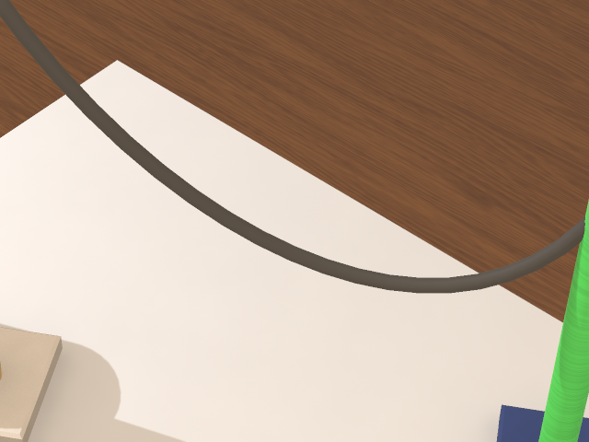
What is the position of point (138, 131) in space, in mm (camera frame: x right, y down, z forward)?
(-109, -63, 1141)

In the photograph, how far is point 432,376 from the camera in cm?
98.8

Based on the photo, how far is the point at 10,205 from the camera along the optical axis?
42.70 inches

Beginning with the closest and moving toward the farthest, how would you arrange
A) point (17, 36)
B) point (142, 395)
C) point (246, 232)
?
point (17, 36) < point (246, 232) < point (142, 395)

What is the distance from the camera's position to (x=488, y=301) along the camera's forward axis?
103.3 cm

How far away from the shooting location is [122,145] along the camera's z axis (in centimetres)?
80.7

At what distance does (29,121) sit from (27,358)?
0.233m

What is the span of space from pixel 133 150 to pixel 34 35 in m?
0.077

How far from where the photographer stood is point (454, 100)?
2243 mm

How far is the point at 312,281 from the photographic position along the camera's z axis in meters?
1.042

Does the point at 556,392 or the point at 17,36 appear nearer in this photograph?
the point at 17,36

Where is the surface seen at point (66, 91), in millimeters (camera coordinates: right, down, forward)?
(-110, -62, 788)

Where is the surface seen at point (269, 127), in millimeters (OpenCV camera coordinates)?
(-34, -125, 2194)

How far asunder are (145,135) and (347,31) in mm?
1240

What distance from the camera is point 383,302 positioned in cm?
103.0

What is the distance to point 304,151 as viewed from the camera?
216.1 centimetres

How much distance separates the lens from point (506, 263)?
2.023 m

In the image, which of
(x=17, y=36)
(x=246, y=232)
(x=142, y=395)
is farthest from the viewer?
(x=142, y=395)

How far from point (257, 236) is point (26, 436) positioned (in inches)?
8.09

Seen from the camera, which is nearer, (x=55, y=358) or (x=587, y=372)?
(x=587, y=372)

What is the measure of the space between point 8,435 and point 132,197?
219mm

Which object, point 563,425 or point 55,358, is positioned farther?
point 55,358

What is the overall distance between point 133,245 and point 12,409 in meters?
0.161
